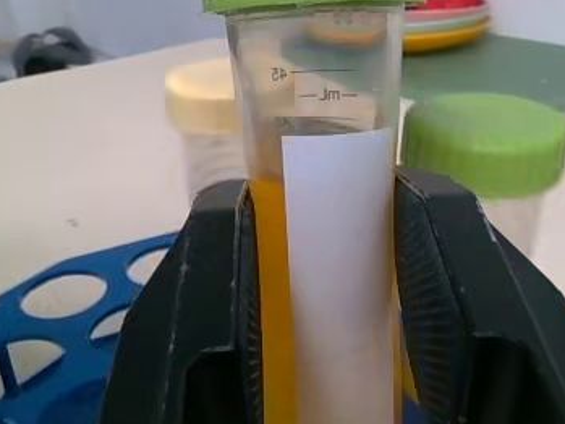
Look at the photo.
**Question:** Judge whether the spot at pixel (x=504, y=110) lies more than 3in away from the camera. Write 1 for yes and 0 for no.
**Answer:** 1

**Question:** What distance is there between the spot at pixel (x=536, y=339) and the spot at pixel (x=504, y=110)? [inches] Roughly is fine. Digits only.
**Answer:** 3

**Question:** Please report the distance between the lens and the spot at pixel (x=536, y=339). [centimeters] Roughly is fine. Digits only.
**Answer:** 7

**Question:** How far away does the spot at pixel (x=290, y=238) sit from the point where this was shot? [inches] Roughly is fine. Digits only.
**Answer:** 4

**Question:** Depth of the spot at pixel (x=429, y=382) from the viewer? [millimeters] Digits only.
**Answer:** 80

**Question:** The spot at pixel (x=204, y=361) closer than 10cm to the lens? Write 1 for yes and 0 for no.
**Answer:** 1

